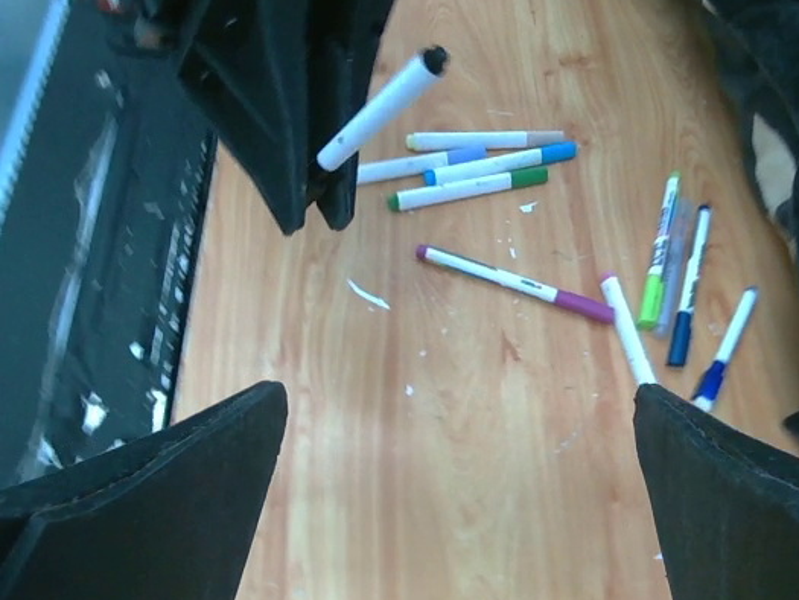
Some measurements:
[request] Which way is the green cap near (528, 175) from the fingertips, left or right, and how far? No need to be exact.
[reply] It's 41 mm to the right.
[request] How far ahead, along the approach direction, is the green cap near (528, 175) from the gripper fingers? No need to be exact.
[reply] About 290 mm along the axis.
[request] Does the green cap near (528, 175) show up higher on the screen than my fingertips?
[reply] Yes.
